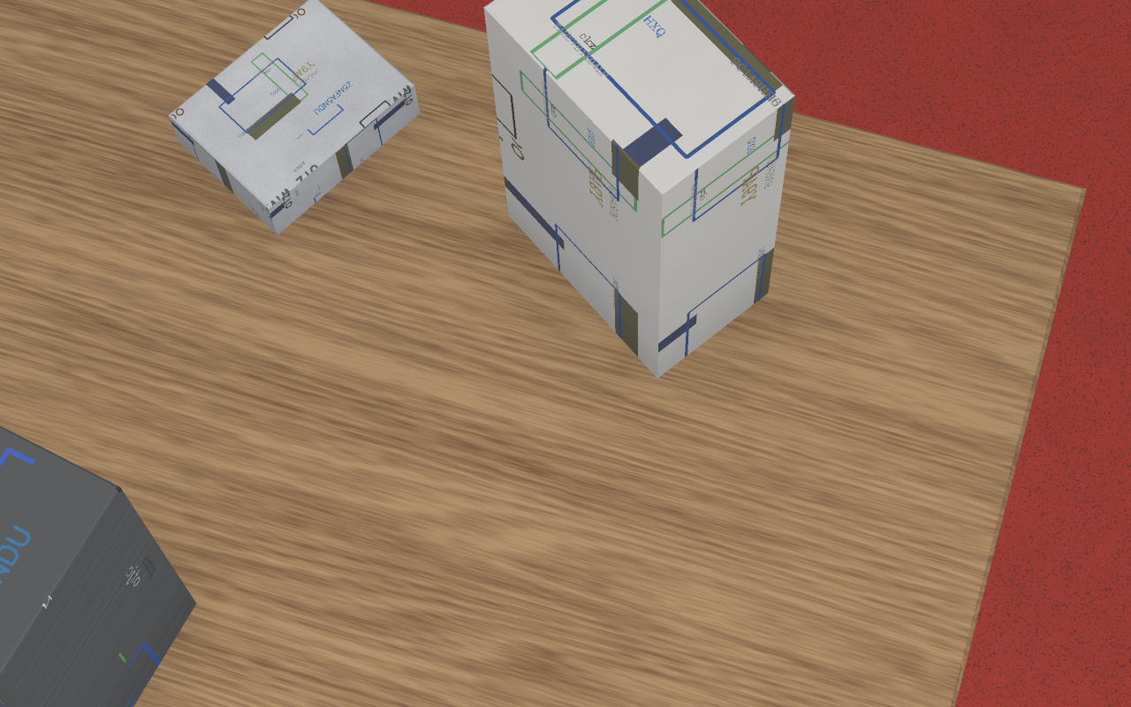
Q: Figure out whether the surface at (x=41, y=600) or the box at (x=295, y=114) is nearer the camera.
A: surface at (x=41, y=600)
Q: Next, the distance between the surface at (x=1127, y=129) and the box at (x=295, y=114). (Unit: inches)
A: 35.9
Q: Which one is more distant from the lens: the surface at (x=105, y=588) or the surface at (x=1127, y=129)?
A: surface at (x=1127, y=129)
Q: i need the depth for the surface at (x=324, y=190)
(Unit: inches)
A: 36.3
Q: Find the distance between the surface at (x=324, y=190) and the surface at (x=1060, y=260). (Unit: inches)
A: 12.6
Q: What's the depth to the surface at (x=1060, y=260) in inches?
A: 35.5
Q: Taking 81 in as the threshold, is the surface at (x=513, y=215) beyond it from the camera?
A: no
